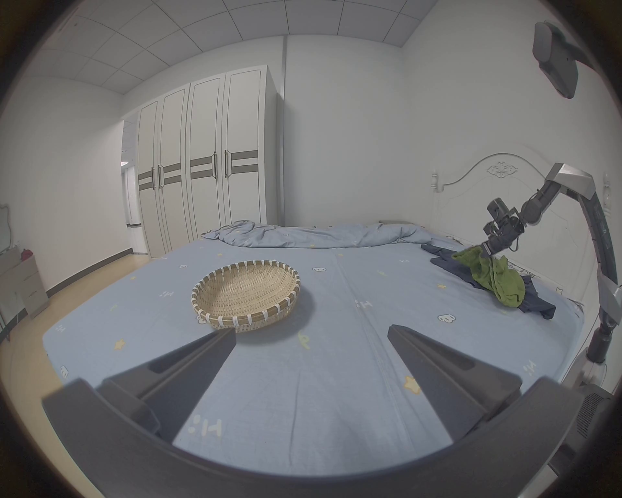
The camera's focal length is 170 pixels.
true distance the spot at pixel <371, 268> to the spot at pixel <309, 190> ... 140 cm
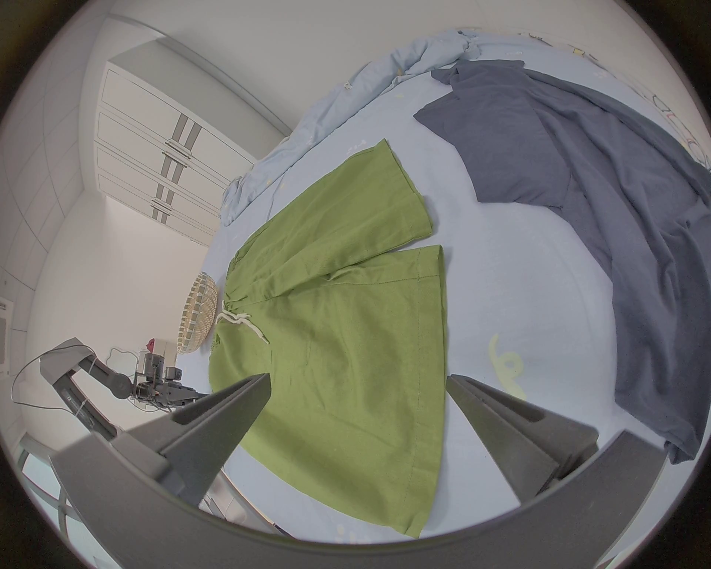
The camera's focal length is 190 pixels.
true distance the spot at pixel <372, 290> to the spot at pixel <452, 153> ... 21 cm
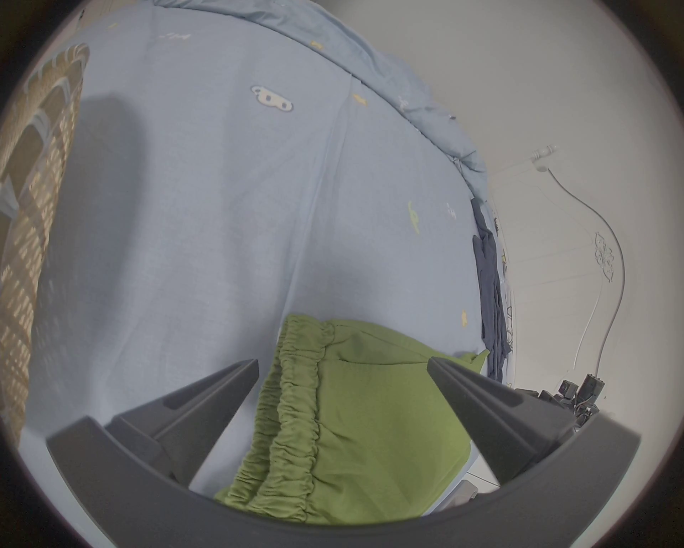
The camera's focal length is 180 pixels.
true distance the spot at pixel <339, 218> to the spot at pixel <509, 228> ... 112 cm
